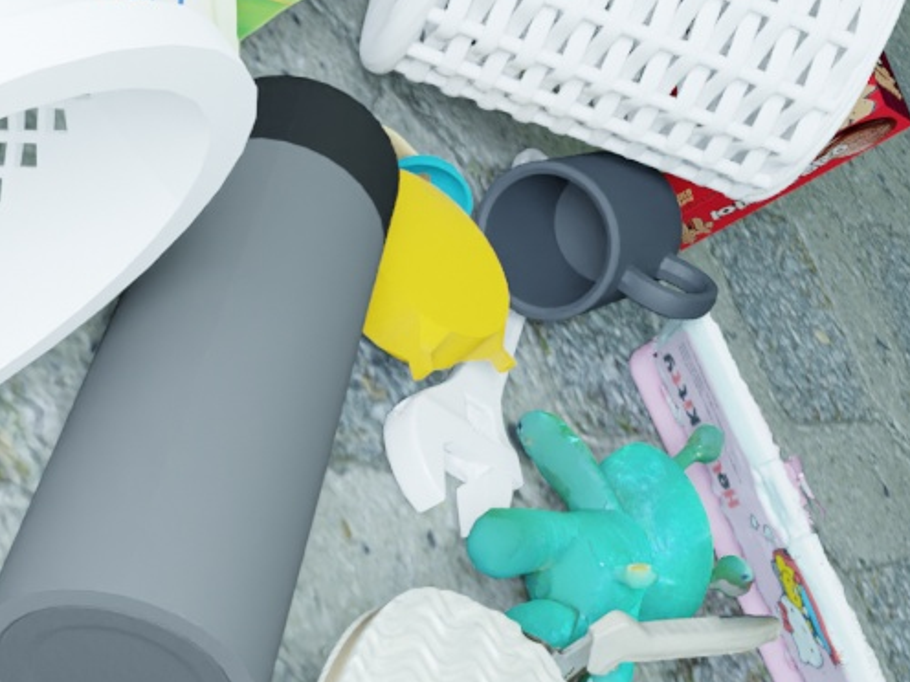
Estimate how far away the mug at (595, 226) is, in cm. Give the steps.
Edges: (477, 223), (683, 223)
Physical size ≈ 9.3 cm
Apparent size = 683 − 477 = 206 px
Focal length ≈ 1680 px
Distance = focal length × physical size ÷ apparent size = 1680 × 9.3 ÷ 206 = 75.8 cm
